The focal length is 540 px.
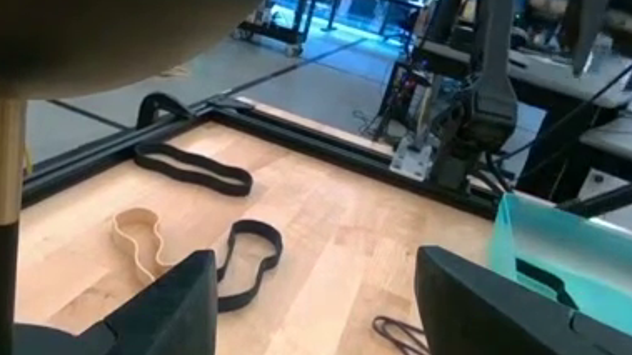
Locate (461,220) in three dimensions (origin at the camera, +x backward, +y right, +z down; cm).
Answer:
(-72.6, 18.6, 5.6)

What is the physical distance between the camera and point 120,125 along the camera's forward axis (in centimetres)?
291.0

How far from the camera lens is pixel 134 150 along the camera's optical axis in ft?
2.04

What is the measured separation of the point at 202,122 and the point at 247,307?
1.356 ft

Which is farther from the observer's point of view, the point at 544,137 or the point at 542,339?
the point at 544,137

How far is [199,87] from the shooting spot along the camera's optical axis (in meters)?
3.89

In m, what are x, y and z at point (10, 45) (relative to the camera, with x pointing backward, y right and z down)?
(-0.112, -0.067, -0.029)

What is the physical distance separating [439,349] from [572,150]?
1.21 metres

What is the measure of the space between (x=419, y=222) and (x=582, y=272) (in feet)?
0.64

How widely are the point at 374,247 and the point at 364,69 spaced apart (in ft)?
15.01

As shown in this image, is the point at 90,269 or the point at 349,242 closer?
the point at 90,269

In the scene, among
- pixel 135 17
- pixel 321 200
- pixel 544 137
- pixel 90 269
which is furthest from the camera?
pixel 544 137

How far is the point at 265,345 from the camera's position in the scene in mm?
393

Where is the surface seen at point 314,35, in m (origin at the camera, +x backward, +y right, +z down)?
(-5.202, -0.028, -1.363)

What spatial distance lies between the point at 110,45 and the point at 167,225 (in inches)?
15.67

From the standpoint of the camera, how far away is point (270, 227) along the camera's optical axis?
536 millimetres

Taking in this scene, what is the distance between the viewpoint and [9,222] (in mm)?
196

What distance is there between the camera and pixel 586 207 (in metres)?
0.75

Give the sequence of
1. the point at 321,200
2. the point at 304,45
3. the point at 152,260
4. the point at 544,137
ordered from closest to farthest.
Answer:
the point at 152,260
the point at 321,200
the point at 544,137
the point at 304,45

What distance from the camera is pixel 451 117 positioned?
753 millimetres

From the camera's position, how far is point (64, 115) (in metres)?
2.83

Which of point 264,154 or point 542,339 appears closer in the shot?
point 542,339
